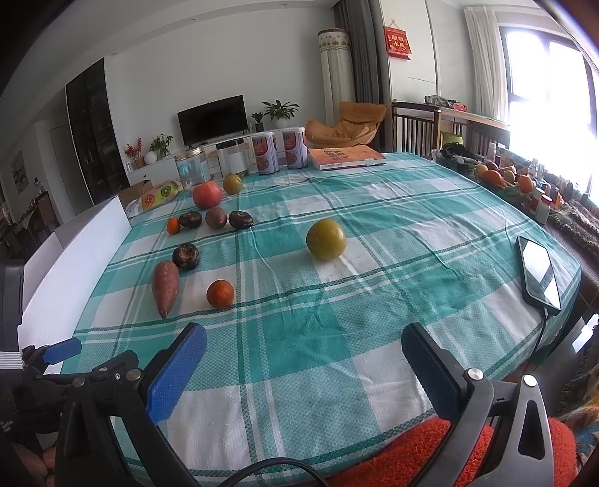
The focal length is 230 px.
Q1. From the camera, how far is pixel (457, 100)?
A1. 1977 millimetres

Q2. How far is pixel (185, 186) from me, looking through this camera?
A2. 592 millimetres

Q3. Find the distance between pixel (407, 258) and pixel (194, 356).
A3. 269 millimetres

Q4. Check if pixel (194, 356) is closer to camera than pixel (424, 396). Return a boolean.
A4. true

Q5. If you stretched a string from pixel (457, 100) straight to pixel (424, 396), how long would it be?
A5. 3434 millimetres

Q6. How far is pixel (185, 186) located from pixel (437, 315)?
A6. 678 millimetres

